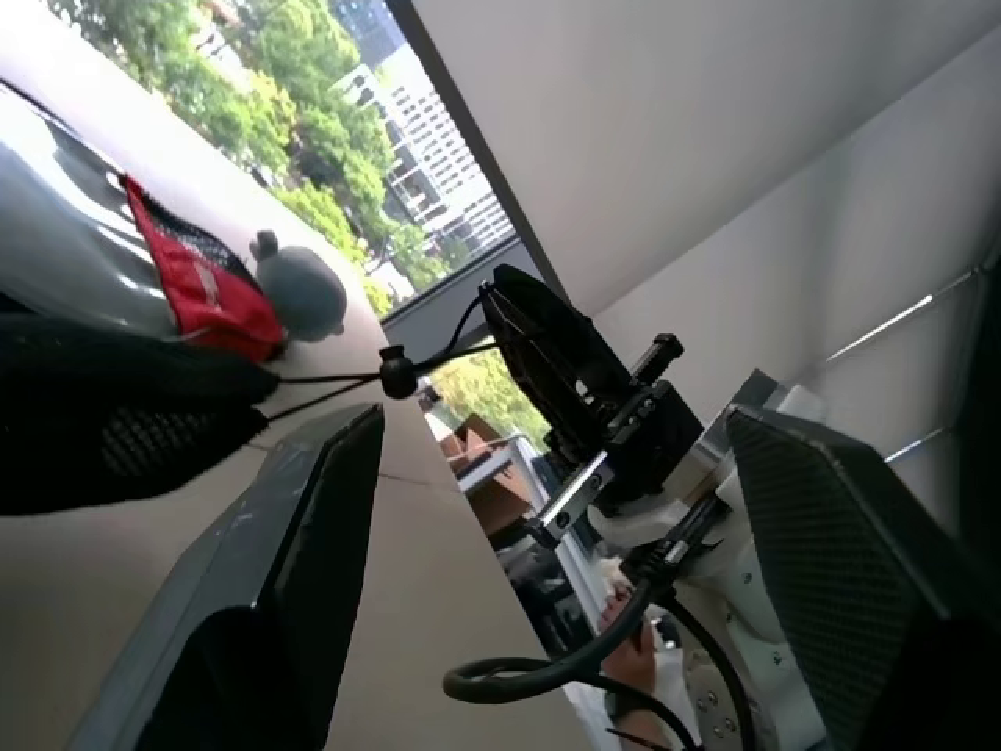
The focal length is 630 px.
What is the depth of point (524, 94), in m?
0.73
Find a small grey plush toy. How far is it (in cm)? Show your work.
Location: (307, 296)
Edge pixels: (271, 232), (328, 334)
Size in the image = √((328 - 271)² + (334 - 232)²) = 117 px
True size ≈ 9.2 cm
Distance = focal length · true size / size in the image = 630 · 9.2 / 117 = 49.5 cm
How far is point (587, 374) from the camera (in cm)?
25.6
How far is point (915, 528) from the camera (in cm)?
6.6
